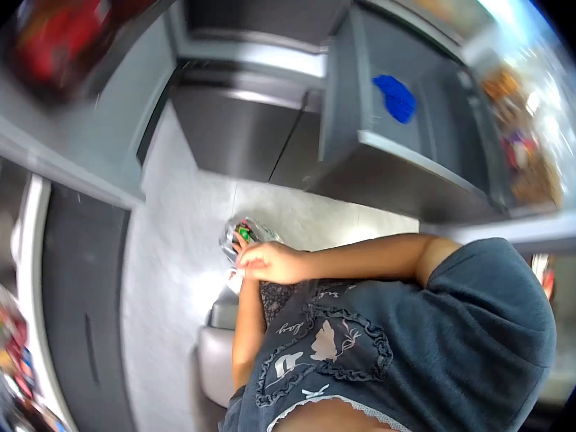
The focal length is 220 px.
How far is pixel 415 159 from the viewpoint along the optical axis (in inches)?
8.99

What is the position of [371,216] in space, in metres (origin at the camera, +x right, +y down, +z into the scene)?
(0.579, -0.004, 1.464)

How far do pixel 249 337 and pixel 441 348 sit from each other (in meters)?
0.352

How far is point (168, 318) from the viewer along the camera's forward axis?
118.5 cm

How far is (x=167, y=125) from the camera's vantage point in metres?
1.162

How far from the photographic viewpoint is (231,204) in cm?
129.5

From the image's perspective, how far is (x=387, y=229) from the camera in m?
1.399

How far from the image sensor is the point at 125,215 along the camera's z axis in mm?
1062

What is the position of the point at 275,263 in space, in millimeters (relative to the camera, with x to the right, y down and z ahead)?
(-19, 73, 336)

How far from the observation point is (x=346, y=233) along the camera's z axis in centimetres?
137.2

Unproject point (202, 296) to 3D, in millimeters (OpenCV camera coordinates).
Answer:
(-542, 512, 1266)

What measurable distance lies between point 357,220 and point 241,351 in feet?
4.020

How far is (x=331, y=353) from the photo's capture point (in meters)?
0.228

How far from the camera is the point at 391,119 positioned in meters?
0.497
